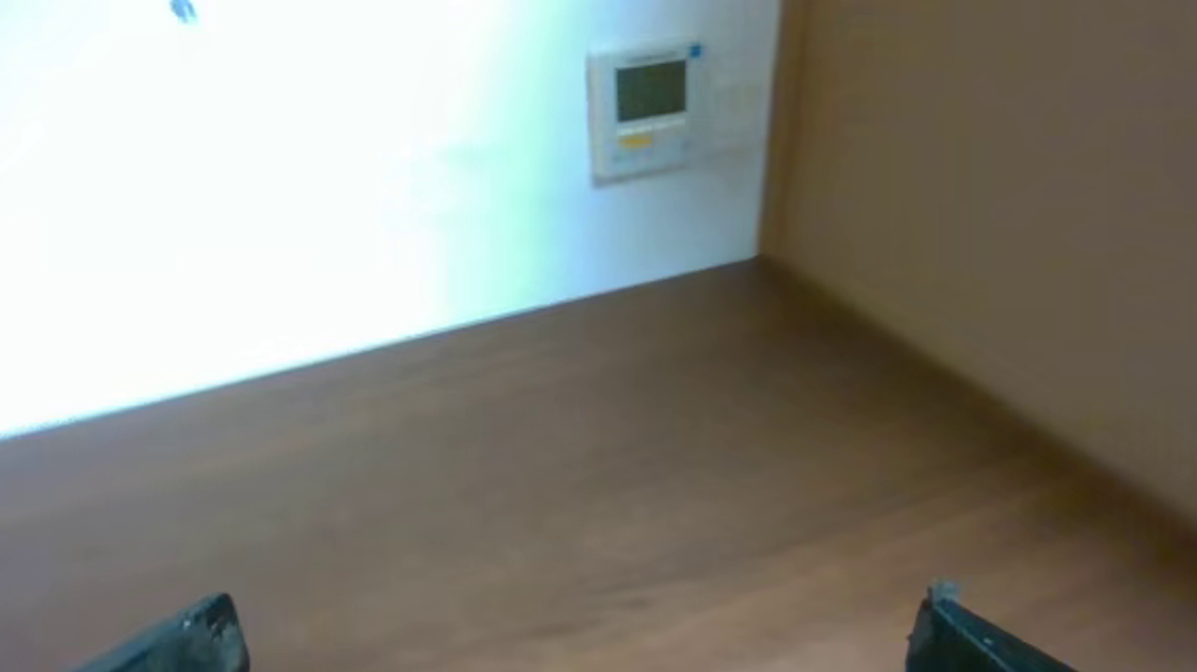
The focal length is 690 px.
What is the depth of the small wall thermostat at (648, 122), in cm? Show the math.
Real size ~ 12.4 cm
Opposite edges: (644, 47), (651, 170)
Size in pixels = sqrt((651 - 644)**2 + (170 - 47)**2) = 123 px
Distance from the camera = focal length * real size / size in pixels = 690 * 12.4 / 123 = 69.6 cm
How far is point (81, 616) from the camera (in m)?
0.464
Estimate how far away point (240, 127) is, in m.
0.595
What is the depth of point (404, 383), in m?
0.683
